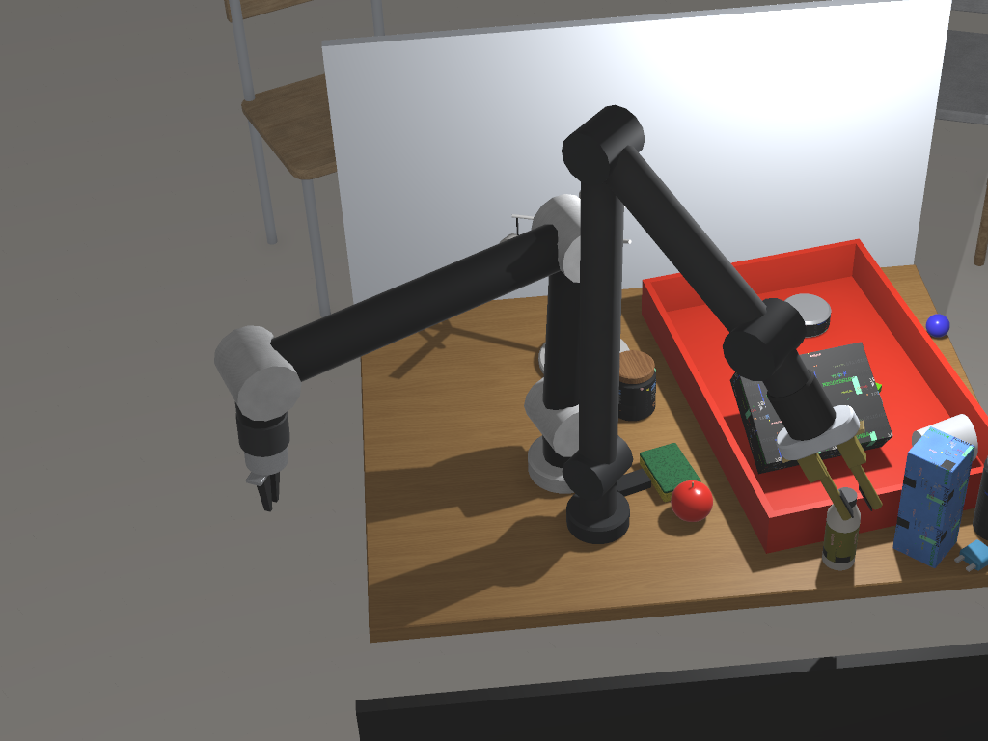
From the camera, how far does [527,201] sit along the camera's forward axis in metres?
2.903

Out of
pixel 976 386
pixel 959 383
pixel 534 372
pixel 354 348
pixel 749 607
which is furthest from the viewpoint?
pixel 976 386

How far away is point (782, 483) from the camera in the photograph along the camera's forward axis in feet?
8.511

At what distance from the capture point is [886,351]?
2.825m

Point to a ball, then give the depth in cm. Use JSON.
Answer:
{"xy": [938, 325], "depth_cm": 282.5}

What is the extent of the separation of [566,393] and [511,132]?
1.768 ft

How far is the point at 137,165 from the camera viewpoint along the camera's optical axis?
5003mm

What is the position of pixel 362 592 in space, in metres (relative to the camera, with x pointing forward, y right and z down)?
(3.654, -0.287, 0.484)

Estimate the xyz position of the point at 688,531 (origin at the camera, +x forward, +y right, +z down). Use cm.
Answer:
(253.0, 29.3, 24.2)

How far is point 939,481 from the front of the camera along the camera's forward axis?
2350 millimetres

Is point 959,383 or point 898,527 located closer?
point 898,527

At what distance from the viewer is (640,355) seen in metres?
2.701

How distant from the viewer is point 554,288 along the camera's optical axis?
239.6cm

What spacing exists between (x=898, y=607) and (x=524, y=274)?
161.3 cm

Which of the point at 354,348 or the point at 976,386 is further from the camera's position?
the point at 976,386

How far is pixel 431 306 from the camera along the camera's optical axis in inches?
89.61

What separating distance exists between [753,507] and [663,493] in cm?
14.3

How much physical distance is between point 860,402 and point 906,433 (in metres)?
0.125

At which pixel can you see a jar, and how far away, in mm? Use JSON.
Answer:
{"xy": [636, 386], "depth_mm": 2671}
